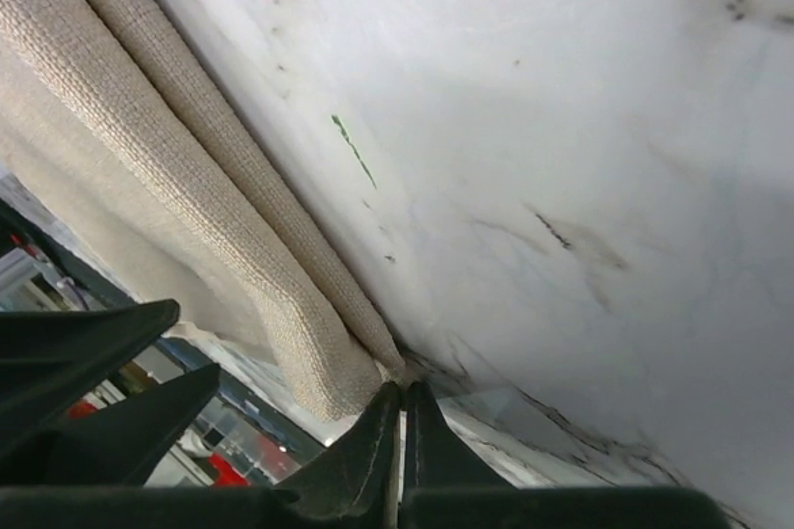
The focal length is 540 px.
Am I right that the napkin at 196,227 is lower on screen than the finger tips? No.
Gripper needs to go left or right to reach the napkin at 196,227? That's left.
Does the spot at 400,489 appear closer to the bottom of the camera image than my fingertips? Yes.
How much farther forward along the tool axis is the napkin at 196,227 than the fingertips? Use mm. The napkin at 196,227: 6 millimeters.
